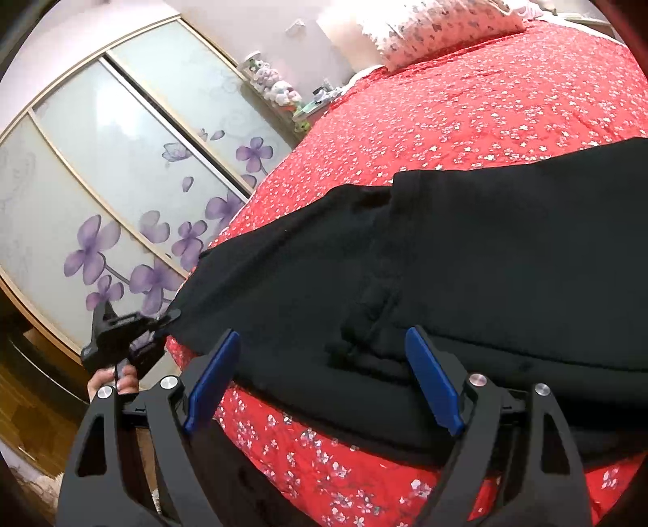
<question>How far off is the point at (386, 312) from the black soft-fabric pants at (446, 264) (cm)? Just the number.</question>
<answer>5.2</answer>
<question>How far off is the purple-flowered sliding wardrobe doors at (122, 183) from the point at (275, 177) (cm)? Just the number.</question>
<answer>126.0</answer>
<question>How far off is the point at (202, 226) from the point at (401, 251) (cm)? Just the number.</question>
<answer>163.7</answer>
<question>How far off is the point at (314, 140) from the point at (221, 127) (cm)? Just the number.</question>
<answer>134.5</answer>
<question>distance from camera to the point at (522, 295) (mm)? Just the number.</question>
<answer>110</answer>
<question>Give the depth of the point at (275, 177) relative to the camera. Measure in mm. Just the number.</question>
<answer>763</answer>
